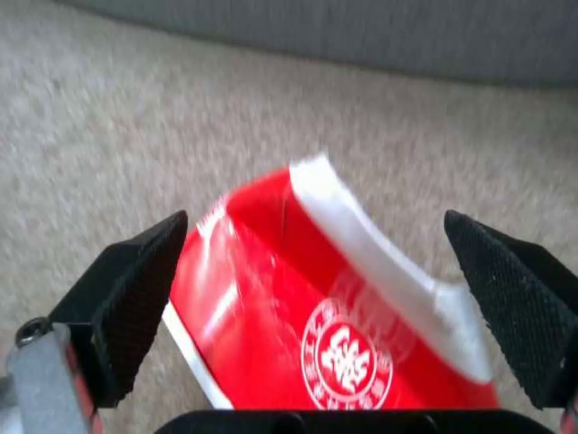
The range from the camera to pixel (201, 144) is 8.1 inches.
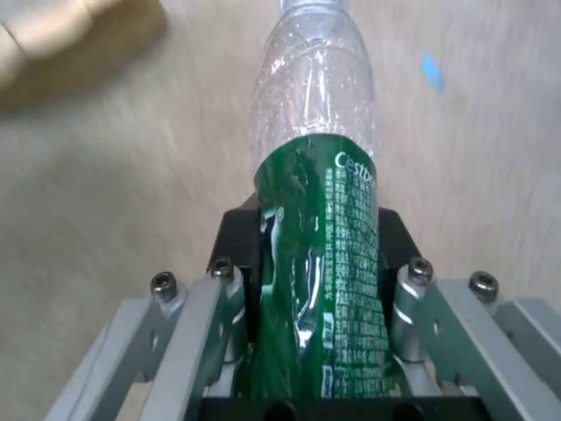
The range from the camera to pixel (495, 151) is 12.0 inches.
